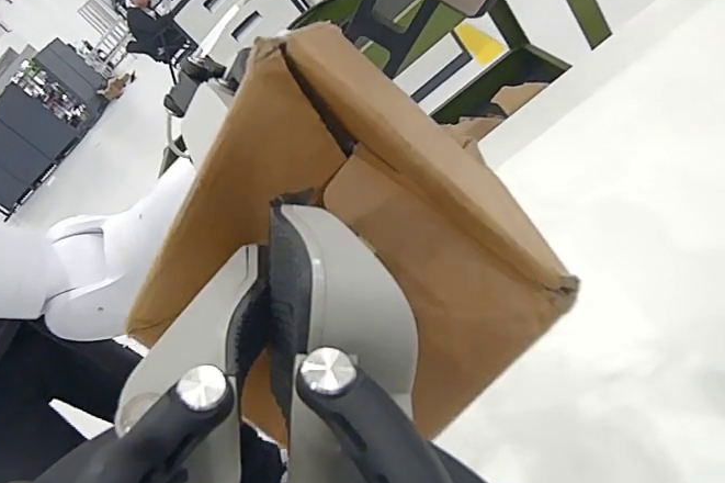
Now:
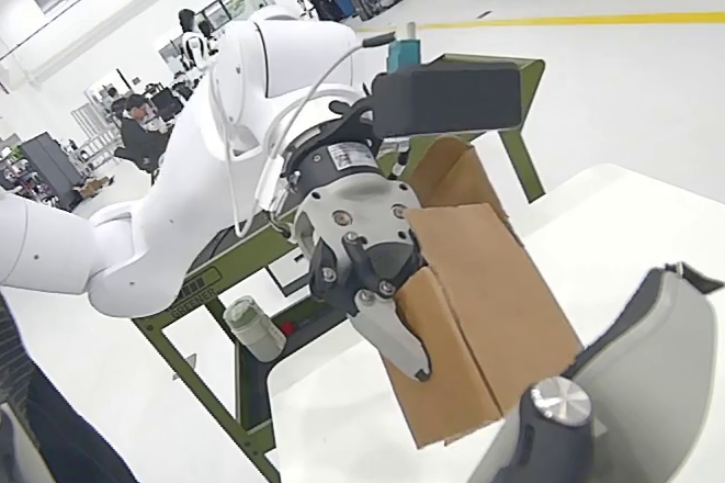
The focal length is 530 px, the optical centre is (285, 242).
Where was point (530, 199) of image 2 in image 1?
[592, 43]
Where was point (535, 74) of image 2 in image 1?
out of view
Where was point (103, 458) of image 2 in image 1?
hidden
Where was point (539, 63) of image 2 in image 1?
out of view
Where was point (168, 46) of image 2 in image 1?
out of view
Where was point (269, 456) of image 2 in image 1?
hidden
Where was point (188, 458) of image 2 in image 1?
hidden
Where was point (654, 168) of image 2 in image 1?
out of view
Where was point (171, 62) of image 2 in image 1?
out of view
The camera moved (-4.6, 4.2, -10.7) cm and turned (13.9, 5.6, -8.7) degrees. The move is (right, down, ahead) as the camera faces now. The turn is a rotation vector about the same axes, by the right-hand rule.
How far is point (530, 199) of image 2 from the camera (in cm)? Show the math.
Same point in image 1: (592, 43)
Lens distortion: too large to triangulate
Depth by eye ≈ 82.7 cm
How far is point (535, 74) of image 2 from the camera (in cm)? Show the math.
Same point in image 1: out of view, so can't triangulate
Depth by eye ≈ 76.0 cm
